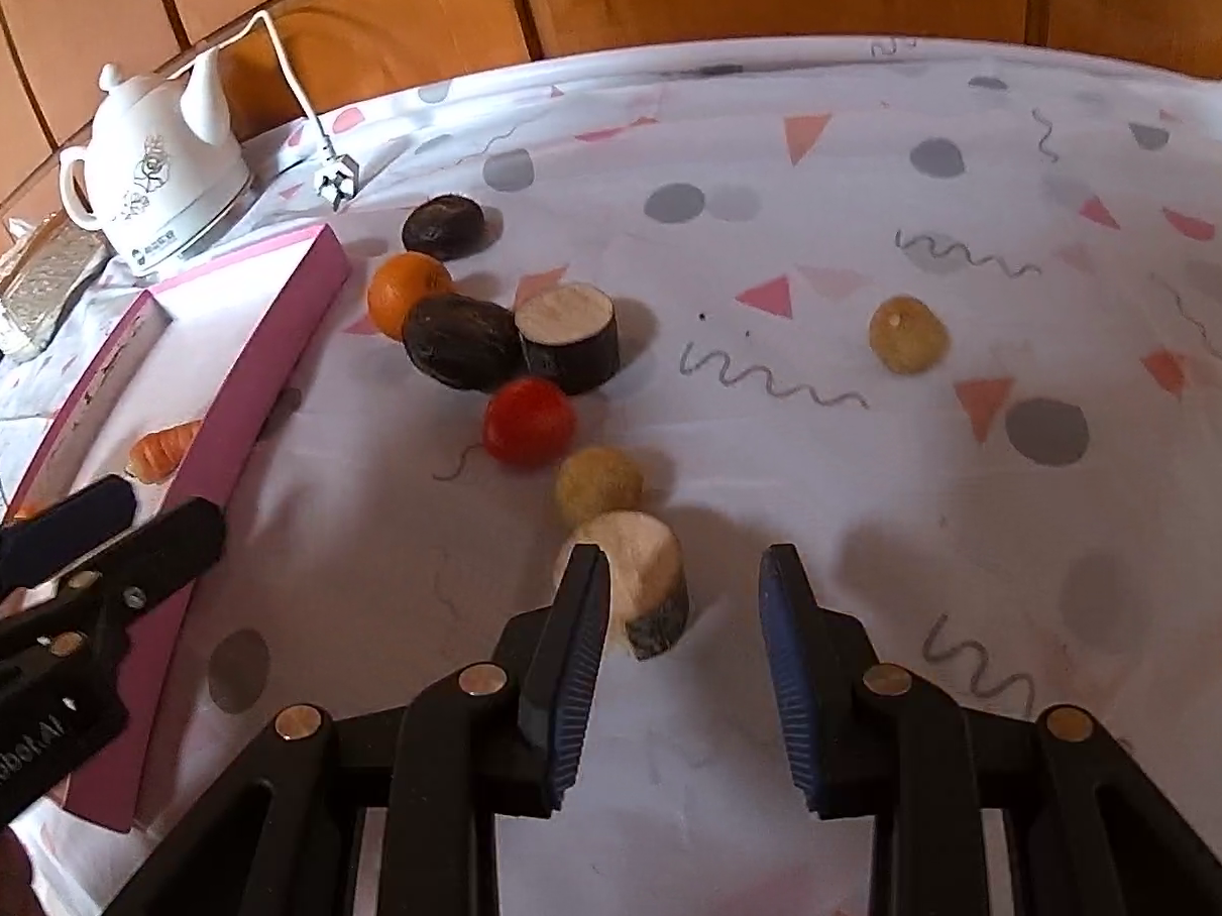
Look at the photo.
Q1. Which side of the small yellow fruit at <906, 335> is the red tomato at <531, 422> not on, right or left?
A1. Right

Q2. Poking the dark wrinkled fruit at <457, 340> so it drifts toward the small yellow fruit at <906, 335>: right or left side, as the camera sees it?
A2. Left

